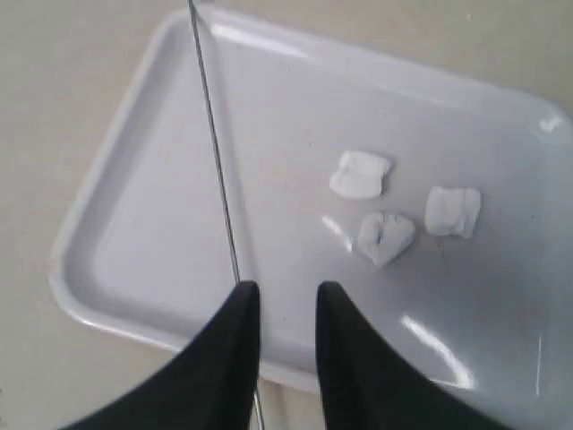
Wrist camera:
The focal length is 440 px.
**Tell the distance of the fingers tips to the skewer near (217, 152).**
Approximately 14.7 centimeters.

